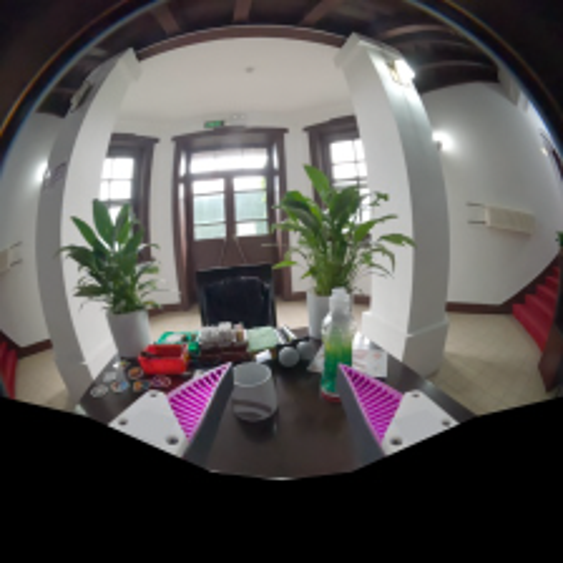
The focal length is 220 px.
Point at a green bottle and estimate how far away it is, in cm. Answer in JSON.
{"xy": [330, 368], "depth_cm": 39.8}
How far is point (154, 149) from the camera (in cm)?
272.0
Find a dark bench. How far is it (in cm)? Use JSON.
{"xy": [302, 448], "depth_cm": 27.8}
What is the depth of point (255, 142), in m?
3.342
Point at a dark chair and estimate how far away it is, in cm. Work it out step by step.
Location: (237, 300)
Opposite edges: (200, 300), (273, 294)
Size in the image = √((273 − 200)² + (300 − 294)²) = 73 px
Real size ≈ 37.9 cm
Depth = focal length × real size / size in the image = 220 × 37.9 / 73 = 114.2 cm
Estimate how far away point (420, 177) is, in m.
1.030
